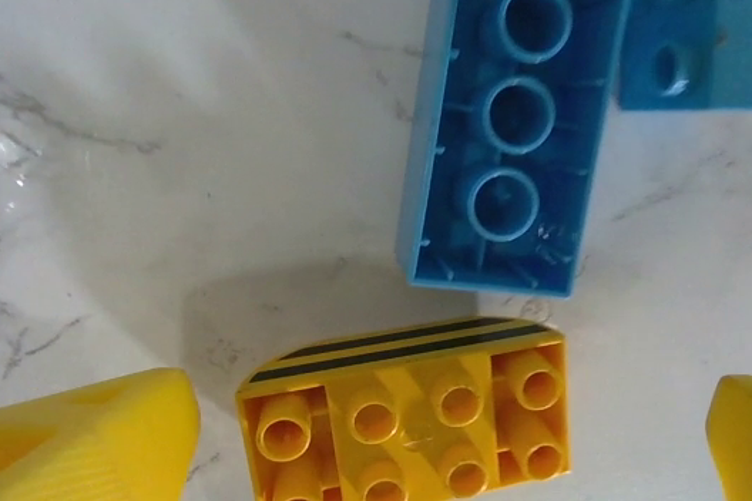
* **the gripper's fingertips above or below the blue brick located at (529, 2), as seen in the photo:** below
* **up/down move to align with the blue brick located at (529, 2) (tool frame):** up: 5.9 cm
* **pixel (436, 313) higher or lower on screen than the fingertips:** higher
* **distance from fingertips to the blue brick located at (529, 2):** 7.0 cm
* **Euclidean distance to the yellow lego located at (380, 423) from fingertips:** 1.6 cm
